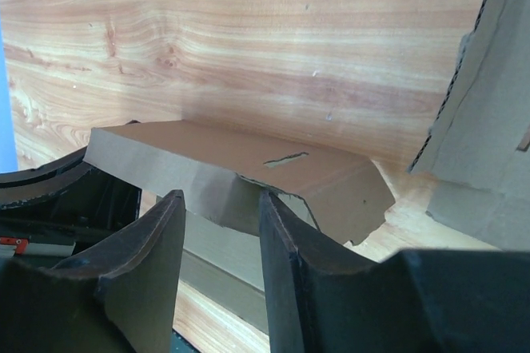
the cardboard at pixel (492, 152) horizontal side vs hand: right
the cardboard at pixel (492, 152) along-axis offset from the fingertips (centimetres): 1.8
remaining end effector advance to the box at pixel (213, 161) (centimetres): 2.2
